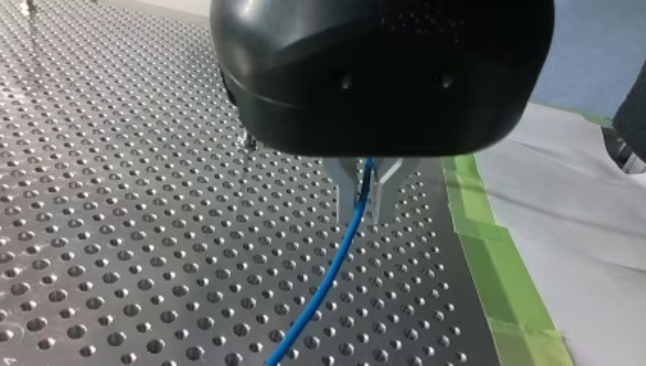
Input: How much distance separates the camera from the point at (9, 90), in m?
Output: 0.427 m
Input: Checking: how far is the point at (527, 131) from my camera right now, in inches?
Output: 26.0 in
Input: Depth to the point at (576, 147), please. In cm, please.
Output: 68.2 cm
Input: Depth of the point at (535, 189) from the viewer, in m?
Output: 0.512 m
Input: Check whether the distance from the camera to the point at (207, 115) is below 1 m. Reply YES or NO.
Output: YES
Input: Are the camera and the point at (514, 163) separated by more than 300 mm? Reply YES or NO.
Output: YES
